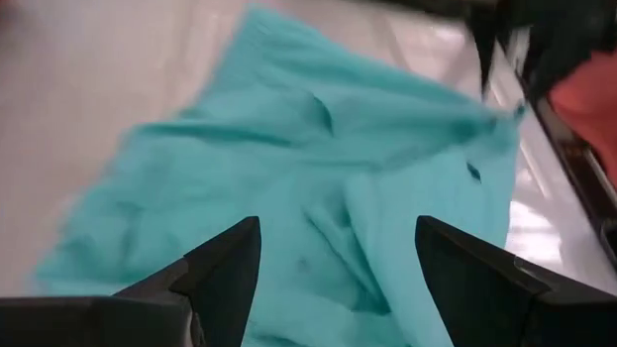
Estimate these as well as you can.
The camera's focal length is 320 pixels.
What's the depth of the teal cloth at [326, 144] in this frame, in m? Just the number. 0.369
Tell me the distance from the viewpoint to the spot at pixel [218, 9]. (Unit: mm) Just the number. 464
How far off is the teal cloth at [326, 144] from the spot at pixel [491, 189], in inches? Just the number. 8.2
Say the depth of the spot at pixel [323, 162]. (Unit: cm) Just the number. 35.2
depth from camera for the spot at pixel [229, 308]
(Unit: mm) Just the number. 76
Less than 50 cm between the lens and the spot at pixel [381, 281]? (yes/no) yes
